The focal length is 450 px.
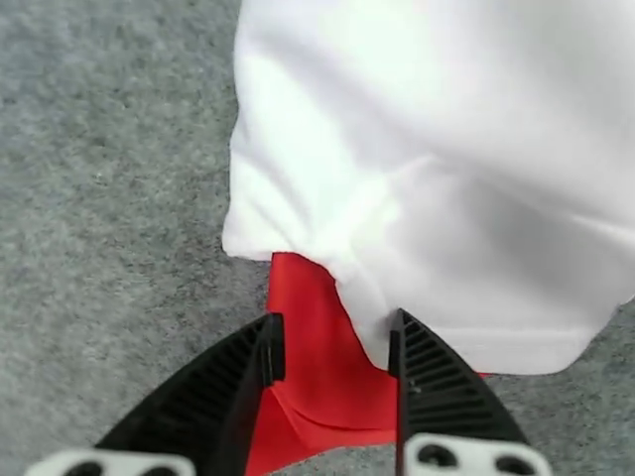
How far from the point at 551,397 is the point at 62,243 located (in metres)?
0.194

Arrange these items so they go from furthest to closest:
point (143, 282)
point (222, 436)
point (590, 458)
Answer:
point (590, 458) > point (143, 282) > point (222, 436)

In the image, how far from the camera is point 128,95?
0.423 ft

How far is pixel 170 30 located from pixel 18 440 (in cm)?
17.1

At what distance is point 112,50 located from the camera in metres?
0.124

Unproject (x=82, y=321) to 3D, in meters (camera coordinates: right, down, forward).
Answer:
(-0.080, 0.032, 0.162)

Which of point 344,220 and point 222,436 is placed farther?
point 344,220

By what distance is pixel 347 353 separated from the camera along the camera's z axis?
0.447 ft

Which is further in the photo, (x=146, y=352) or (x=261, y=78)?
(x=146, y=352)

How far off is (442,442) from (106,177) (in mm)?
117

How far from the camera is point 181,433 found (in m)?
0.082

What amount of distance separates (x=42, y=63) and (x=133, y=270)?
6.7 centimetres

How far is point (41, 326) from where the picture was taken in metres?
0.163

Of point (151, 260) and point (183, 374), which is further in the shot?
point (151, 260)

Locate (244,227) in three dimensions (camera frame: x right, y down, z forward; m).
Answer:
(-0.017, -0.002, 0.121)

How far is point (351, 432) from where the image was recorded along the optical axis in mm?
143

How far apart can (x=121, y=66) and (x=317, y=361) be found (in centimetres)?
10.2

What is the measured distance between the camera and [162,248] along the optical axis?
149 mm

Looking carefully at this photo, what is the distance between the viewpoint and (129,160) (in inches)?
5.38

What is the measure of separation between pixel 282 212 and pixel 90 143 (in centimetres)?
6.5

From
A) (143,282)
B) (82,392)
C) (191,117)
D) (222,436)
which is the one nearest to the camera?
(222,436)

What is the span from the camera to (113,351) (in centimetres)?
16.8

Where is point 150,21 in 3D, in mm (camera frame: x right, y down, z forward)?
(-42, -57, 121)
